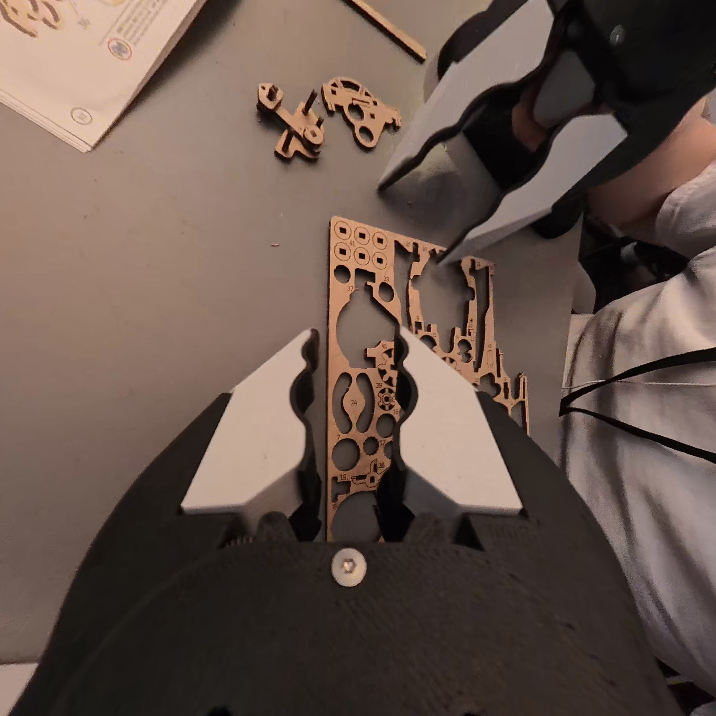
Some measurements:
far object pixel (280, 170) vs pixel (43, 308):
pixel (280, 170)
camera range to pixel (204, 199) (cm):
13.8
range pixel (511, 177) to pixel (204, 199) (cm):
23.4
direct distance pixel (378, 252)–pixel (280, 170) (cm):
6.7
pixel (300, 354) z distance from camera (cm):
11.2
